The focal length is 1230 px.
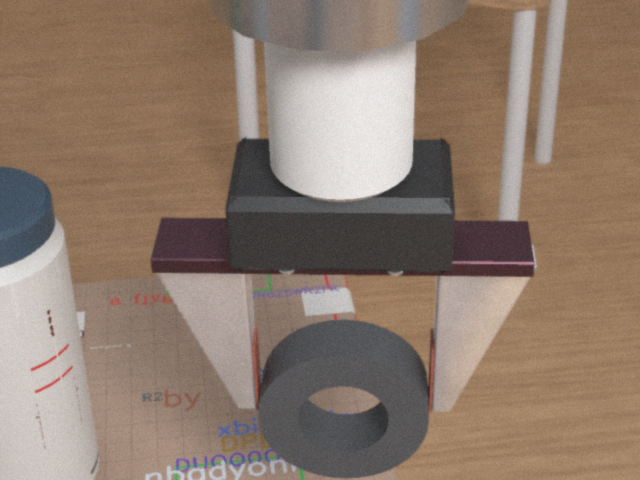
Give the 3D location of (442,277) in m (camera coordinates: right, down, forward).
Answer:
(0.039, 0.012, 0.396)

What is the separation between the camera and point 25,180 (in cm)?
47.7

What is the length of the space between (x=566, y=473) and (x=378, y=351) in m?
1.11

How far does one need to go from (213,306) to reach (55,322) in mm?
99

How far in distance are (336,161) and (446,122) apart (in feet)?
6.11

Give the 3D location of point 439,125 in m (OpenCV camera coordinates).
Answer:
(0.212, -0.203, 2.185)

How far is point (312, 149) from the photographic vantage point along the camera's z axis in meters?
0.35

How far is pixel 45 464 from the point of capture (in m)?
0.51

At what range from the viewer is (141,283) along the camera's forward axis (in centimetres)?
66.7

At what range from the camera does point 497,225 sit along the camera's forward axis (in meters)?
0.40

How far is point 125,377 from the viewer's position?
602 millimetres

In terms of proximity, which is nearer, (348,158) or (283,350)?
(348,158)

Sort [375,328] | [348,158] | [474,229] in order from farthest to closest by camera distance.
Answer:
[375,328] > [474,229] > [348,158]

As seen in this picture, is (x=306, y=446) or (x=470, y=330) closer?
(x=470, y=330)

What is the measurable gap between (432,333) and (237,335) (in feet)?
0.22

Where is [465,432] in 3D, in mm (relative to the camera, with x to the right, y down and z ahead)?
(181, 239, 1527)

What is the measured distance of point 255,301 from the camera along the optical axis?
0.65 m

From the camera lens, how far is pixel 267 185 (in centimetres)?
37.4

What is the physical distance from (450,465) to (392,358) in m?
1.09

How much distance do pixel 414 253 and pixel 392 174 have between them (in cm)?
2.7

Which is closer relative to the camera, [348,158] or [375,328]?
[348,158]

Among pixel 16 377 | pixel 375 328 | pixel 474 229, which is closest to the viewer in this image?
pixel 474 229

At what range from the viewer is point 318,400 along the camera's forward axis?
586 mm
